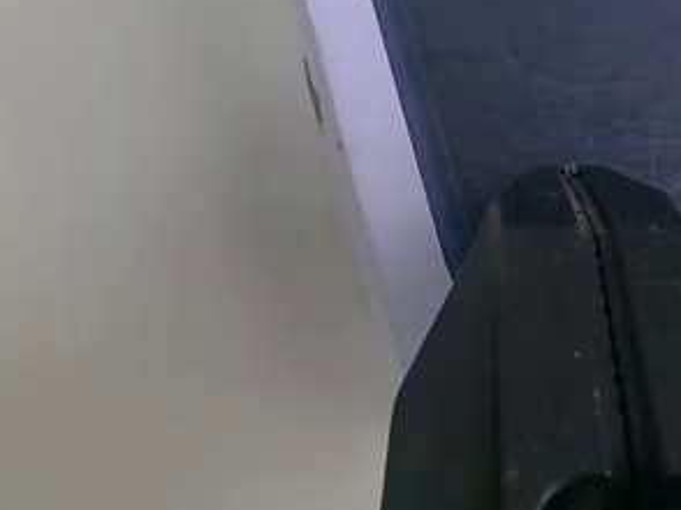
**Question:** For the log: distance between the spot at x=540, y=358 and the spot at x=580, y=311? Use cm.
**Answer:** 0.6 cm

**Question:** Who's farther from the camera here, the spot at x=28, y=1 or the spot at x=515, y=281?
**Answer:** The spot at x=28, y=1

**Question:** How far back from the lens is the spot at x=568, y=288? Use cm.
**Answer:** 7.0 cm

**Question:** Give the depth of the spot at x=485, y=10 relative to the camera. Use cm.
**Answer:** 9.9 cm

**Question:** Find the distance between the spot at x=580, y=311 and the camera. Use cm.
**Answer:** 6.8 cm

**Question:** Compute the norm of the vector from the spot at x=485, y=10 to the spot at x=28, y=1. Use cm.
**Answer:** 7.0 cm

**Question:** From where this photo was taken, how far away is the spot at x=540, y=358? Use cm.
**Answer:** 6.5 cm

**Question:** So how far away from us is the spot at x=603, y=316 in this picture? Use cm.
**Answer:** 6.8 cm

